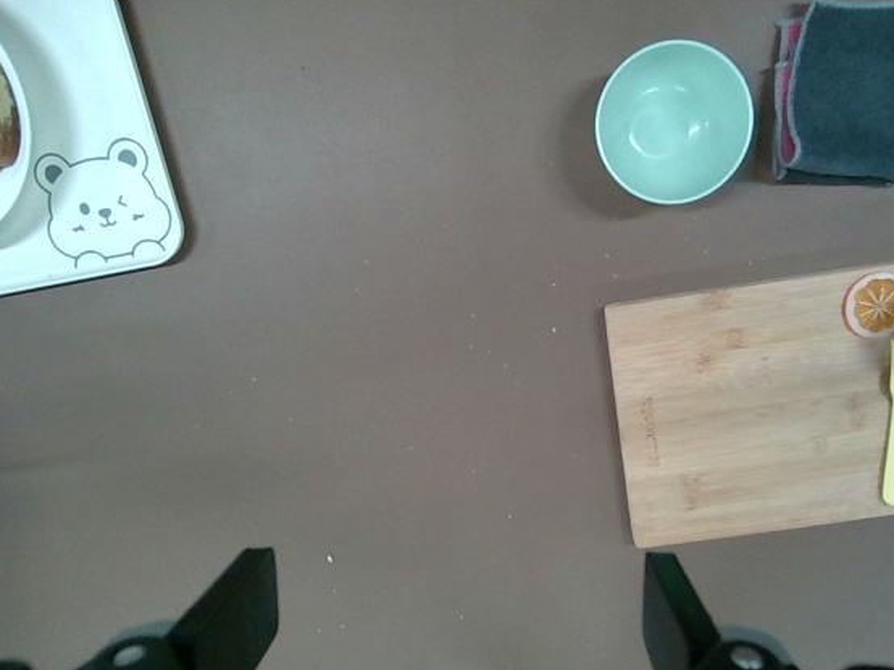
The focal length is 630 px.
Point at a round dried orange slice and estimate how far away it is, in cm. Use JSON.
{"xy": [878, 304], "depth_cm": 53.2}
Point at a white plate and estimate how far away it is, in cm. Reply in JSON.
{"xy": [7, 184], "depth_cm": 54.8}
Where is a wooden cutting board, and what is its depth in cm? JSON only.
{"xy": [752, 402], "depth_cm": 56.0}
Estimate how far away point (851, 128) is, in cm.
49.6
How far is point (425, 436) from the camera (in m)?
0.592
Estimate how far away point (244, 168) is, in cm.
54.3
